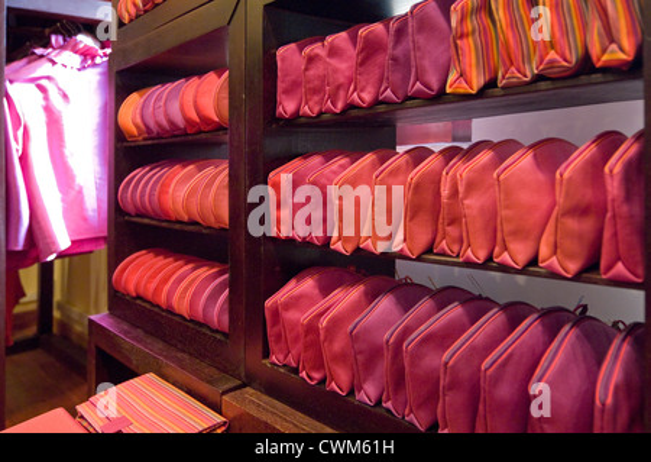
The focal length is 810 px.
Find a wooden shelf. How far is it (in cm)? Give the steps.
Position in the image: (492, 102)
Edges: (275, 125), (643, 84)
Size in the image = sqrt((643 - 275)^2 + (125 - 84)^2) = 370 px
True size ≈ 51.9 cm
Distance = focal length * true size / size in the image = 810 * 51.9 / 370 = 113.6 cm
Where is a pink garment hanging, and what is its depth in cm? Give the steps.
Position in the image: (57, 152)
Edges: (48, 259), (62, 39)
Size in the image = sqrt((62 - 48)^2 + (259 - 39)^2) = 220 px
True size ≈ 52.5 cm
Distance = focal length * true size / size in the image = 810 * 52.5 / 220 = 193.3 cm
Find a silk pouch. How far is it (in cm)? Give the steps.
Position in the image: (625, 215)
Edges: (621, 280), (634, 135)
Size in the image = sqrt((634 - 621)^2 + (280 - 135)^2) = 146 px
True size ≈ 17.6 cm
Distance = focal length * true size / size in the image = 810 * 17.6 / 146 = 97.6 cm
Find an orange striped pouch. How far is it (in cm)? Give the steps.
Position in the image: (148, 410)
Edges: (77, 406), (227, 420)
Size in the image = sqrt((227 - 77)^2 + (420 - 406)^2) = 151 px
True size ≈ 26.3 cm
Distance = focal length * true size / size in the image = 810 * 26.3 / 151 = 141.1 cm
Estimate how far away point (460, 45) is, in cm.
112.0
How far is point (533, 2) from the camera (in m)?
1.062
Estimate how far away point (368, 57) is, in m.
1.247
